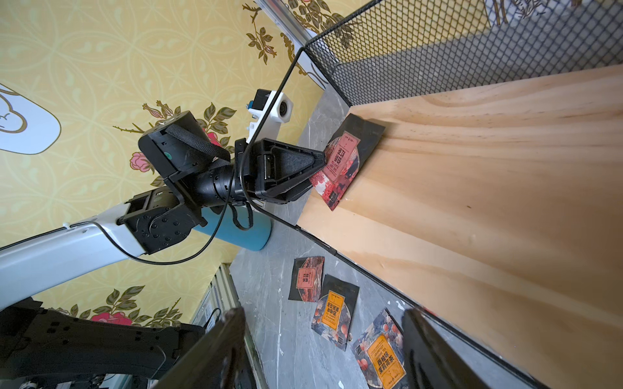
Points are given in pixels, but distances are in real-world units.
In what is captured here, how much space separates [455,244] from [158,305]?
2.787ft

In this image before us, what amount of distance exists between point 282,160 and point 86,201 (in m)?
0.606

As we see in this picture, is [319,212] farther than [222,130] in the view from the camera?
No

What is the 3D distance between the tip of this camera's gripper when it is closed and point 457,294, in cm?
8.2

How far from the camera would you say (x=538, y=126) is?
0.412ft

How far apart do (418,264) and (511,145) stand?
87mm

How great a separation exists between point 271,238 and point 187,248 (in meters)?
0.299

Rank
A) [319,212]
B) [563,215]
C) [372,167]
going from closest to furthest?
[563,215]
[372,167]
[319,212]

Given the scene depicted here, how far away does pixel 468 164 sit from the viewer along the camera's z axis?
14.4 centimetres

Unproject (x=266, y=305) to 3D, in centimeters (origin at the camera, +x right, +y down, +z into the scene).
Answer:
(-11.5, 23.2, 49.6)

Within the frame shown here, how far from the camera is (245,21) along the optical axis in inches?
23.82

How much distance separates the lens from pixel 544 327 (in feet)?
0.314

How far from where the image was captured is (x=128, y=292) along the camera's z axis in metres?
0.627

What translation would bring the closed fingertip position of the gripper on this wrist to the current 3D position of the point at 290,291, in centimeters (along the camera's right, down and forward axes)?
(-5.6, 13.6, 36.1)

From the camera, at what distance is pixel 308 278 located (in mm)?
434

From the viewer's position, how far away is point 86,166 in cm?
51.4

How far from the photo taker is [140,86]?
526 millimetres

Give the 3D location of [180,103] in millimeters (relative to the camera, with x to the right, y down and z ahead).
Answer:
(-362, -227, 577)

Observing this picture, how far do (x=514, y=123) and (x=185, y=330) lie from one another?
0.537 meters

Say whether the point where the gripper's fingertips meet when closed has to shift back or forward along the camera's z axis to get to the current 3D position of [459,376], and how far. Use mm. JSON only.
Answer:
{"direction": "back", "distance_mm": 34}

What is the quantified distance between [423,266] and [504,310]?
0.138ft

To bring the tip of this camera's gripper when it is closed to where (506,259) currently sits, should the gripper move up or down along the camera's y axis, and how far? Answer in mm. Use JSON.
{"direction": "up", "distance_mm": 20}

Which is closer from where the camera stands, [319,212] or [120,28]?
[319,212]

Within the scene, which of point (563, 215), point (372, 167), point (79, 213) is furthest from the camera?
point (79, 213)

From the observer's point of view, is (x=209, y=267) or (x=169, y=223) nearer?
(x=169, y=223)

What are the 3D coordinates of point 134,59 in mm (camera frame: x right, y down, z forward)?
(-426, -294, 507)

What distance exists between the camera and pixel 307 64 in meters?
0.714
